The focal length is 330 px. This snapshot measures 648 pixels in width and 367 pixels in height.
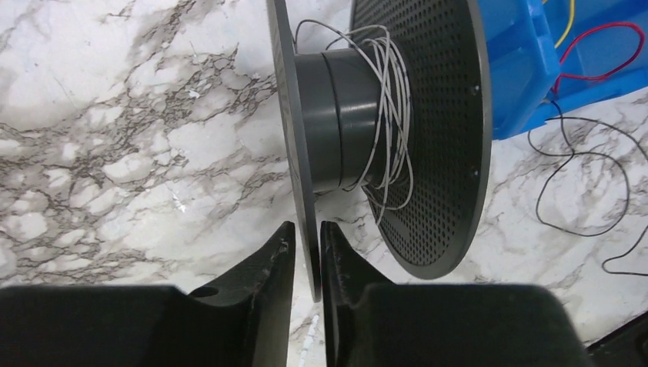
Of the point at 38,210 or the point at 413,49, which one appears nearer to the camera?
the point at 413,49

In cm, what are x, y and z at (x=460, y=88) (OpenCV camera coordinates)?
(5.3, -3.7, 12.9)

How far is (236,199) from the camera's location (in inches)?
11.60

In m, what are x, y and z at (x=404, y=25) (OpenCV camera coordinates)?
(0.036, -0.071, 0.149)

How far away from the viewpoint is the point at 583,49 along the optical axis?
31.8 centimetres

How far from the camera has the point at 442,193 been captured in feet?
0.497

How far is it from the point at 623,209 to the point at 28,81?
1.866ft

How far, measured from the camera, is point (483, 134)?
12.5 cm

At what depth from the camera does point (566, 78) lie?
0.320 metres

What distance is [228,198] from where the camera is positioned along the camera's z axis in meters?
0.294

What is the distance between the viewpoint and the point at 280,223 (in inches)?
11.80

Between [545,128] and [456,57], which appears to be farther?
[545,128]

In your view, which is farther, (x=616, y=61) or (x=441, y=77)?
(x=616, y=61)

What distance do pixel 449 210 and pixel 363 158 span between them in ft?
0.164

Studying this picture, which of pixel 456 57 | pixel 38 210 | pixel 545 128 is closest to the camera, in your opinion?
pixel 456 57

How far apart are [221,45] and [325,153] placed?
0.606 ft

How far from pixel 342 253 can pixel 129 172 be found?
25.1 centimetres

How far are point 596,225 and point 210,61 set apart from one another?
41.0 cm

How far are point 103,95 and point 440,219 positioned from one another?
0.285 meters

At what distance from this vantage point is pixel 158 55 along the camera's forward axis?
11.15 inches

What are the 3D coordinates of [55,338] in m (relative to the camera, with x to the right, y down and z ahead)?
(-0.025, 0.014, 0.031)

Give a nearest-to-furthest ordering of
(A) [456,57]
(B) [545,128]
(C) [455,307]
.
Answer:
(C) [455,307] → (A) [456,57] → (B) [545,128]

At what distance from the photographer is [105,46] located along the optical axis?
0.913 ft
